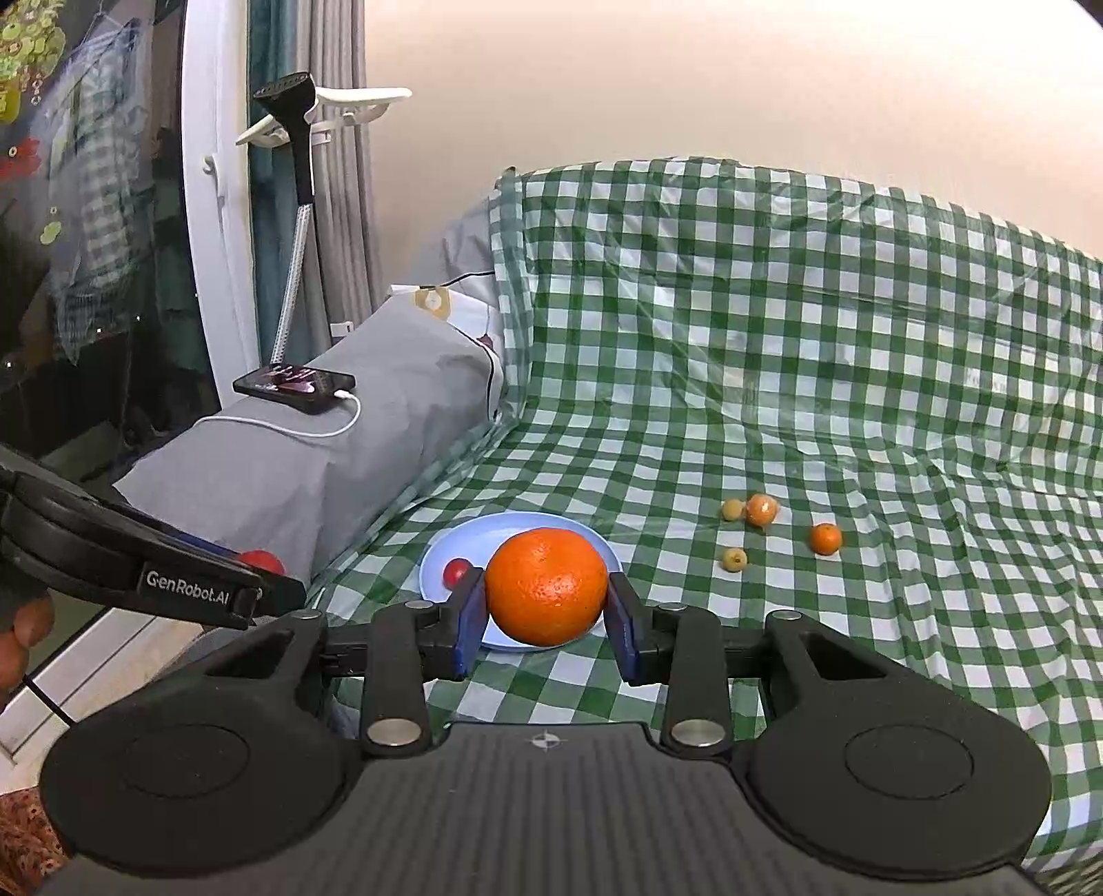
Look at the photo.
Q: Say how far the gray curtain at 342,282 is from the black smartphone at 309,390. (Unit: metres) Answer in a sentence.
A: I'd say 0.613 m.
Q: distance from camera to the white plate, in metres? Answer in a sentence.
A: It's about 0.547 m away.
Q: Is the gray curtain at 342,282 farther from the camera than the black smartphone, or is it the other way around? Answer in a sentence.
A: It would be the gray curtain.
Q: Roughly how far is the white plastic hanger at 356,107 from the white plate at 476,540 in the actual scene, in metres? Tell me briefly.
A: 0.779 m or so.
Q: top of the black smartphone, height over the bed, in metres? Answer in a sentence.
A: Its top is 0.182 m up.
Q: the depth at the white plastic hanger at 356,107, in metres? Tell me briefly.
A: Close to 0.710 m.
